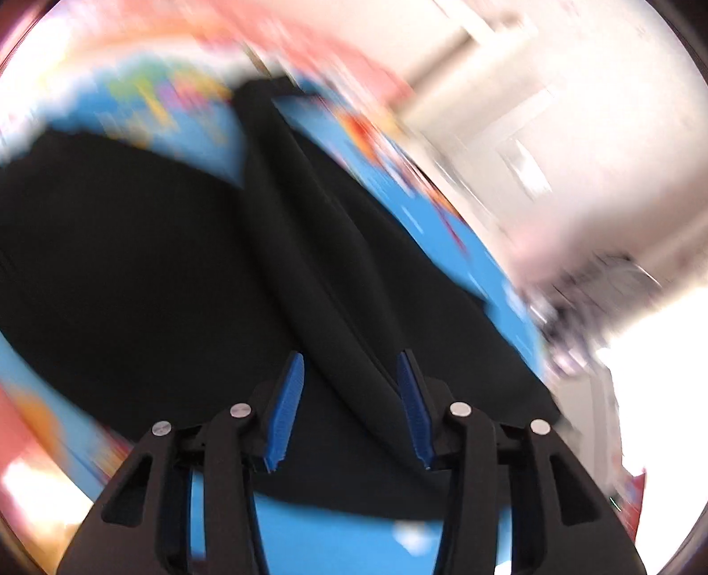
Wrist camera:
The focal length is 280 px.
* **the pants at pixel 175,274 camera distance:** 15.0 cm
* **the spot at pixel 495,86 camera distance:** 58.1 cm
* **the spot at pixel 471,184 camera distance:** 81.6 cm
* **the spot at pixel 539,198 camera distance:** 75.0 cm
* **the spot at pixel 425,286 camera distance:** 27.6 cm
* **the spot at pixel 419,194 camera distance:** 41.1 cm
